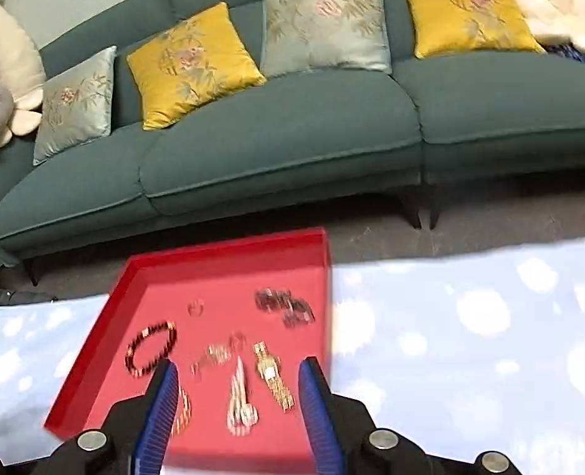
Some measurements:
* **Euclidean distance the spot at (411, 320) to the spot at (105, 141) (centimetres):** 116.3
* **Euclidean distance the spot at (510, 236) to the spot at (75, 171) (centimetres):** 127.8
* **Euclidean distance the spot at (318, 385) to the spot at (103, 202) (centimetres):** 101.6
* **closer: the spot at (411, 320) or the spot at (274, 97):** spot at (411, 320)
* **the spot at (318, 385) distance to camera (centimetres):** 10.3
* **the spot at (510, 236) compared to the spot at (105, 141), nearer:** spot at (510, 236)
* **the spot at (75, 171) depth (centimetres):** 103.2
